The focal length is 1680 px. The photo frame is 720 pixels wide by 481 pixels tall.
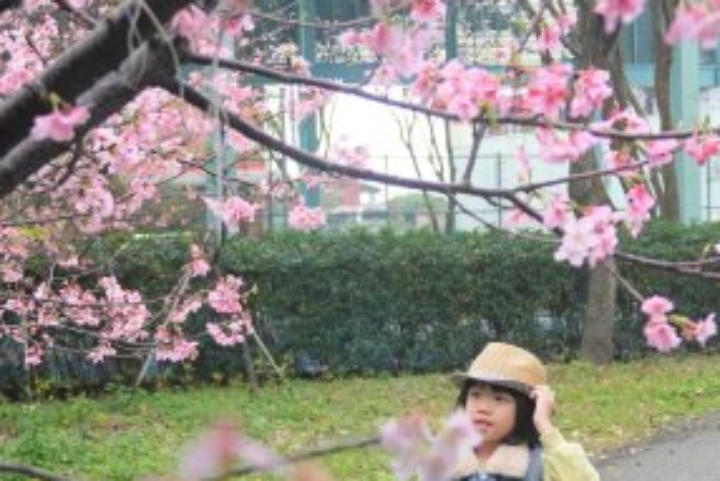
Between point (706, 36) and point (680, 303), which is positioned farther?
point (680, 303)

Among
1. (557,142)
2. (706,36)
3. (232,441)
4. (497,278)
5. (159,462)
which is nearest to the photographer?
(232,441)

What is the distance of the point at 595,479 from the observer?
4796mm

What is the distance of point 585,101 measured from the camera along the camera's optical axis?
11.2 feet

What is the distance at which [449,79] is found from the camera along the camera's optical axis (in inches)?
138

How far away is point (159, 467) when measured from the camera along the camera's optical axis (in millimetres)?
11113

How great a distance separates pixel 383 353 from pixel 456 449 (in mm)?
14853

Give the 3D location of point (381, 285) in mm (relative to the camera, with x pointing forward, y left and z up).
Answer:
(17207, -210, -460)

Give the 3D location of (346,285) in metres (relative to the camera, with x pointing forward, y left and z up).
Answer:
(17.06, 0.14, -0.46)

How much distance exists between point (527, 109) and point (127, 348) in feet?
37.3

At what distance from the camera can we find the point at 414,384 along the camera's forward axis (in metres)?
16.2

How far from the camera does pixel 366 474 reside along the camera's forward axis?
10.9m

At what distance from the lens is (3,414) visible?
13.7 metres

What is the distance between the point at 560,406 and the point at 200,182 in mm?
3530

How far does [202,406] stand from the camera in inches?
570

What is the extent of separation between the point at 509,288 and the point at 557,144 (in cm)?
1457

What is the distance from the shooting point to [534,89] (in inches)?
131

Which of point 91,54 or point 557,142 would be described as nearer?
point 91,54

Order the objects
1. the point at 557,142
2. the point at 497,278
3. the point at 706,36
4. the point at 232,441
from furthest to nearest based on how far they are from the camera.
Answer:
the point at 497,278
the point at 557,142
the point at 706,36
the point at 232,441

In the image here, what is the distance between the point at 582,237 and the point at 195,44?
100cm

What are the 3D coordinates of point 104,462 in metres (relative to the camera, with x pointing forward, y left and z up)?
(11.32, 1.73, -1.51)

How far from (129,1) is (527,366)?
2.46 m
